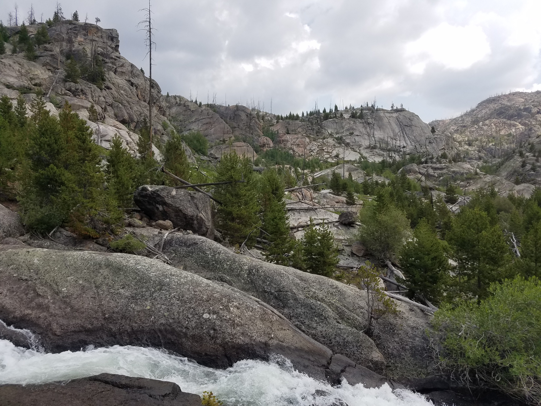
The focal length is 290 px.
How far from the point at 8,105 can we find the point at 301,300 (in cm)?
5008

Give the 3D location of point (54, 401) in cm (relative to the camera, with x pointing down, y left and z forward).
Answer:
(552, 602, 799)

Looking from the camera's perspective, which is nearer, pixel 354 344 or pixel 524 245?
pixel 354 344

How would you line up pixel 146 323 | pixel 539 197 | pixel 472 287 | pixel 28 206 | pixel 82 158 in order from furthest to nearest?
1. pixel 539 197
2. pixel 472 287
3. pixel 82 158
4. pixel 28 206
5. pixel 146 323

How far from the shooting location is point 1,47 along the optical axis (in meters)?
75.9

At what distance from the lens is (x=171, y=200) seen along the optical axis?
25.5m

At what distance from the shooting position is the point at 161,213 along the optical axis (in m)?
25.6

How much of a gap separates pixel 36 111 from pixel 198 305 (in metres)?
49.7

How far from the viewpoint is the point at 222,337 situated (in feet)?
39.3

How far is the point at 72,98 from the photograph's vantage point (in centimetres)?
7300

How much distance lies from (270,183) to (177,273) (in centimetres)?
2526

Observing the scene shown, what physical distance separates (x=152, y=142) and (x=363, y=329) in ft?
148

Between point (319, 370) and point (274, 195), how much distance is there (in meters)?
27.1

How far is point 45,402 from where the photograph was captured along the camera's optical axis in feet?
26.0

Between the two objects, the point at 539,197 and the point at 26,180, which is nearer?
the point at 26,180

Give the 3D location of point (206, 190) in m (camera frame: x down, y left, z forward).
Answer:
(-1.43, 7.36, 33.19)

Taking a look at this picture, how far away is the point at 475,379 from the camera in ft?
42.8

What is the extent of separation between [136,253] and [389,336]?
15.6 metres

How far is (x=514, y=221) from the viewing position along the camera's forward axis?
55.8m

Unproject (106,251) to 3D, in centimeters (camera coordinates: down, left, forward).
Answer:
(320, 1075, 1883)

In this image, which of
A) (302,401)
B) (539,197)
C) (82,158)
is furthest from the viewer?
(539,197)

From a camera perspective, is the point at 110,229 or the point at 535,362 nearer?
the point at 535,362

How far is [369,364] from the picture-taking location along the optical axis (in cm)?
1356
